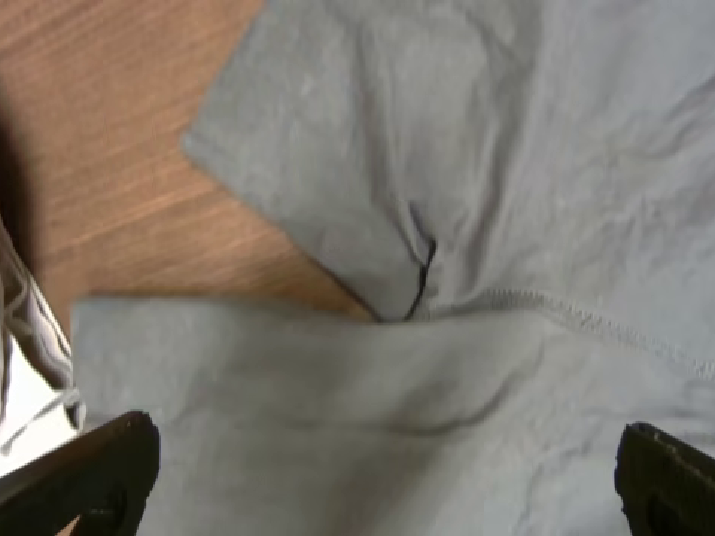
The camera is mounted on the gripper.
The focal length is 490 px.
Operator: What depth does the camera see the spot at pixel x=340, y=109 at?
Robot: 28.9 centimeters
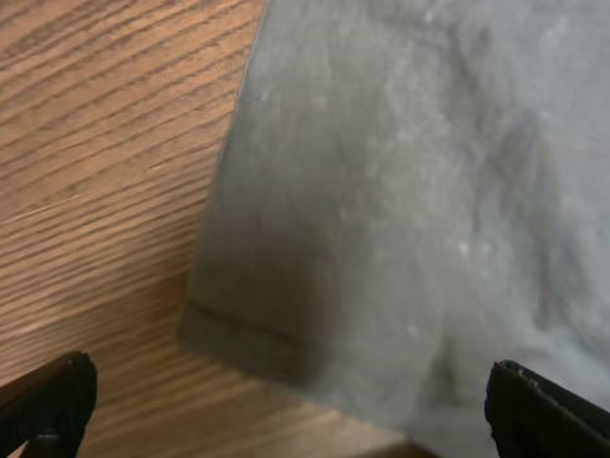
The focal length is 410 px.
Operator: What depth does the camera see the spot at pixel x=393, y=423 at?
Robot: 13.5 centimeters
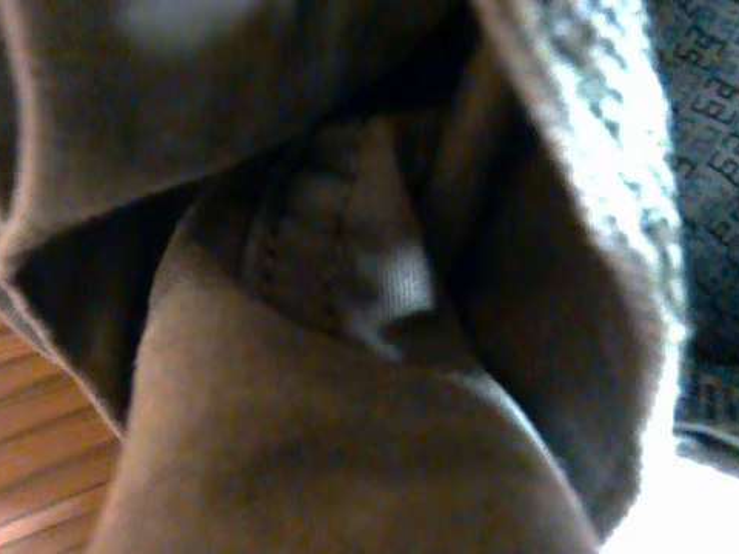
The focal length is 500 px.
Operator: What depth does the camera see the spot at pixel x=732, y=370 at?
Robot: 13.6 centimeters
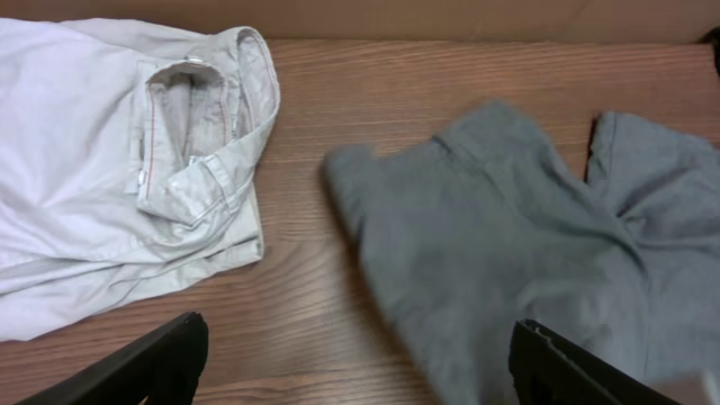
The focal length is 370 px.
Operator: What depth does the camera see the spot at pixel x=514, y=86 at?
Robot: 48.1 centimeters
